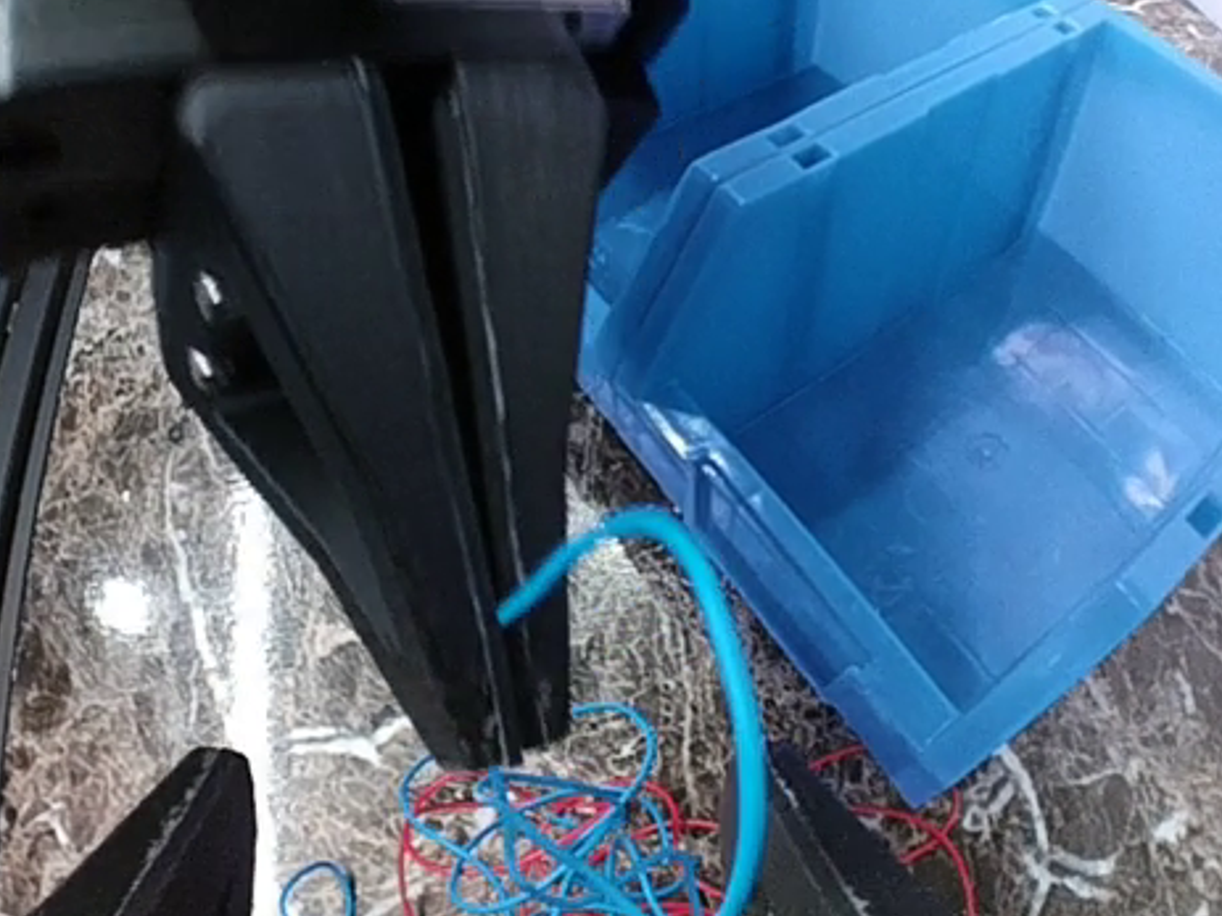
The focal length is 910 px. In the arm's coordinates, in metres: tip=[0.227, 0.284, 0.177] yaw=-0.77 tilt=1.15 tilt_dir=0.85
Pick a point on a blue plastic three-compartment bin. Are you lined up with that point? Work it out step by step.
Blue plastic three-compartment bin: at (969, 304)
Spot straight below the gripper: (555, 901)
Offset right in the picture ≈ 0.176 m
Offset up in the picture ≈ 0.199 m
Picture right, in the arm's axes = (cos(yaw), sin(yaw)) = (cos(-0.77), sin(-0.77)) = (0.718, -0.696)
Picture up, in the arm's axes = (-sin(yaw), cos(yaw)) = (0.696, 0.718)
Move = offset right × picture right + offset up × picture up = 0.176 × (0.718, -0.696) + 0.199 × (0.696, 0.718) = (0.265, 0.020) m
Target = tip + move = (0.227, 0.284) + (0.265, 0.020) = (0.492, 0.304) m
Distance to move = √(0.265² + 0.020²) = 0.266 m
Lined up (within 0.02 m)? 0.266 ≥ 0.02, so no
